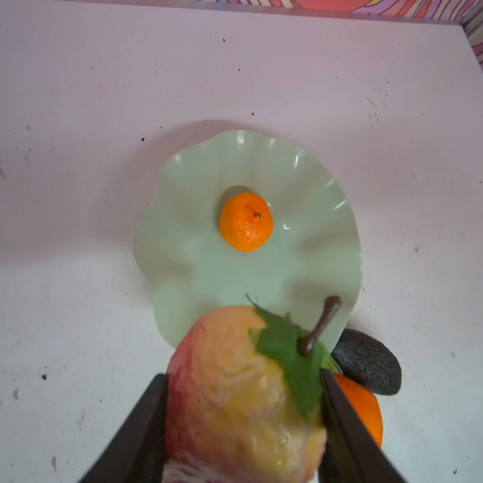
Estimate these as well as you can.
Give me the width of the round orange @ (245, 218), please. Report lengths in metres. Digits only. 0.057
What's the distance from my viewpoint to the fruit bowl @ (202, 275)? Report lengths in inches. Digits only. 11.7
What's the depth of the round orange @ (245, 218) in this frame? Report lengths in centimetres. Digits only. 27.9
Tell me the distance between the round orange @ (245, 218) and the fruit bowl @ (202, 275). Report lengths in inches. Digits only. 3.0
